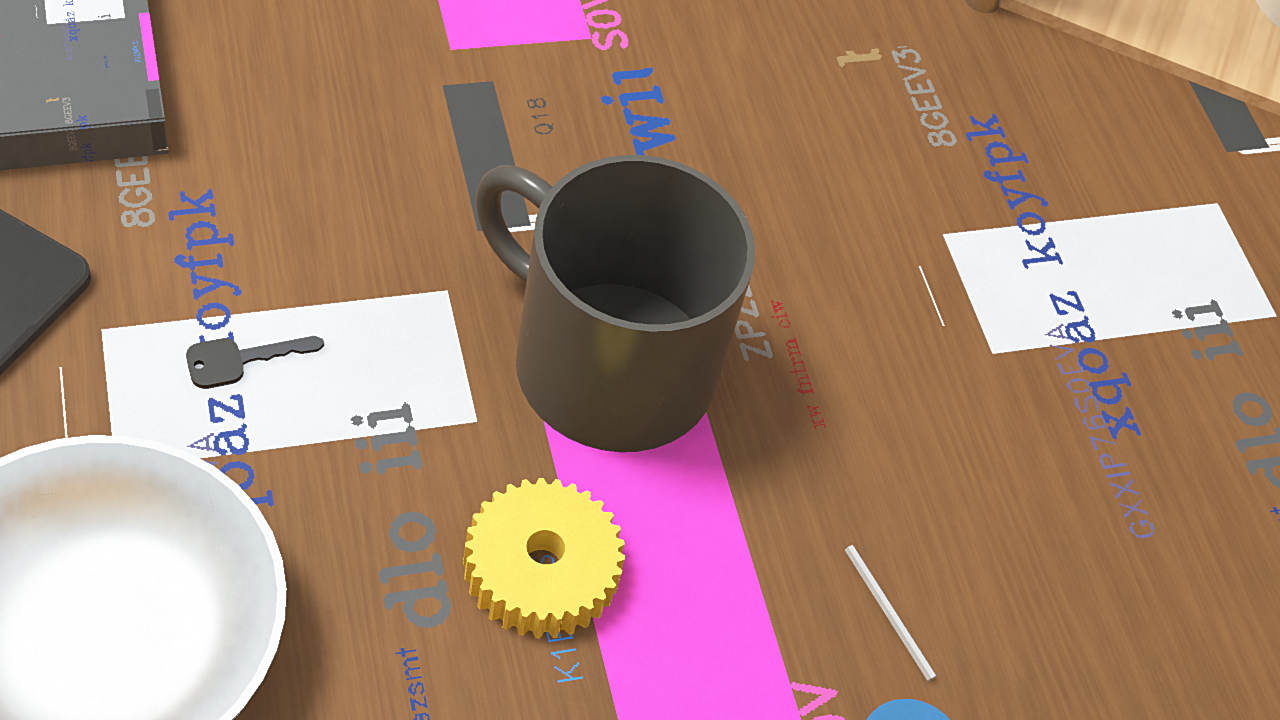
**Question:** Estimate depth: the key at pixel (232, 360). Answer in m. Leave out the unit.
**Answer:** 0.708

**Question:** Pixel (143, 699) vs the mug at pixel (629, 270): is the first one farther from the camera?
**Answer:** No.

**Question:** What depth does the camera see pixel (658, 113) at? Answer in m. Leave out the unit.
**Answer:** 0.817

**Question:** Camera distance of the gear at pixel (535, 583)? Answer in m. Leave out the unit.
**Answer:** 0.657

